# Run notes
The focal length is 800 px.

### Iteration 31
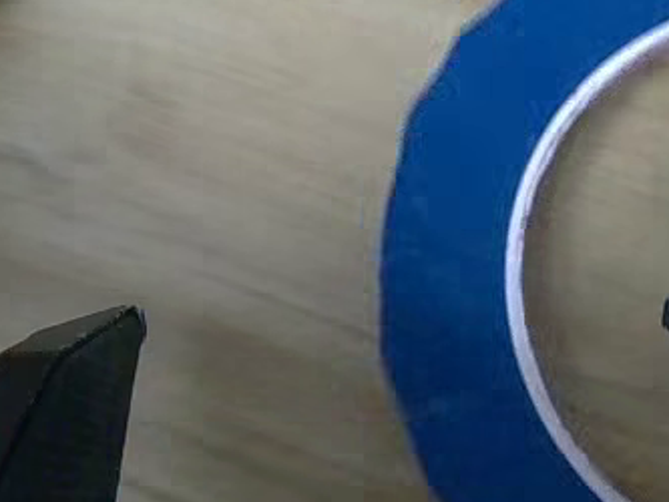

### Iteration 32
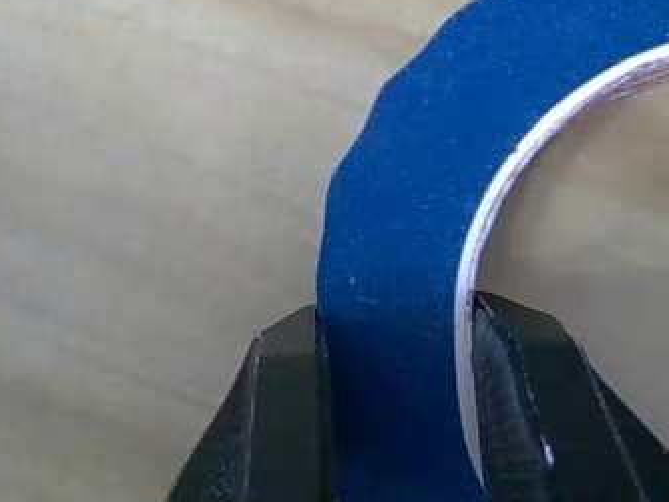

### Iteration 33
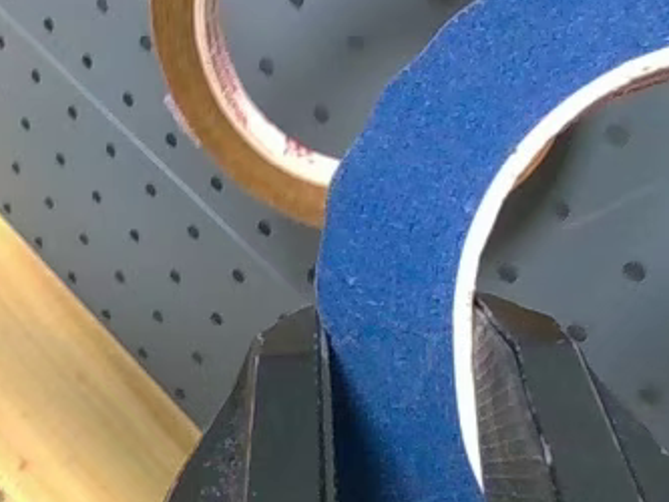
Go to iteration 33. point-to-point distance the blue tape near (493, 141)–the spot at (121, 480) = 24.1cm
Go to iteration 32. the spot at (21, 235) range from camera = 11.7cm
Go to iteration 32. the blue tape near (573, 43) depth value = 9.6cm
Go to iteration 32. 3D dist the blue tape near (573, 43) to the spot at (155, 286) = 6.6cm
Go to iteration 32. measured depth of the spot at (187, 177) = 11.5cm
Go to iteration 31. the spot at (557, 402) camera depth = 11.0cm
